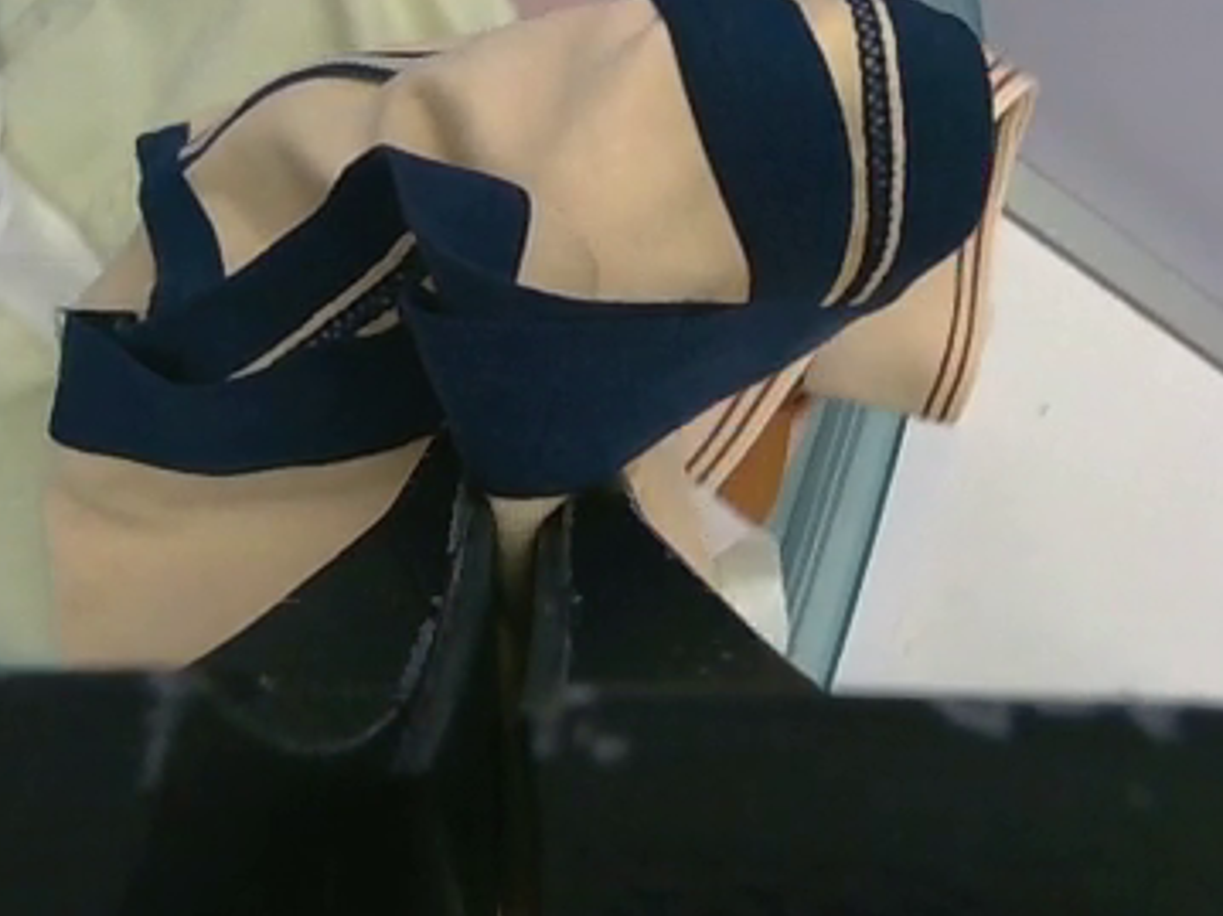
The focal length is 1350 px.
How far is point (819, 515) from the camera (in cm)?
31.0
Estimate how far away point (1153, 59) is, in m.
0.40
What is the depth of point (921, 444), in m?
0.40
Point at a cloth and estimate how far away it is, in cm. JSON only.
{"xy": [567, 229], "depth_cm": 12.9}
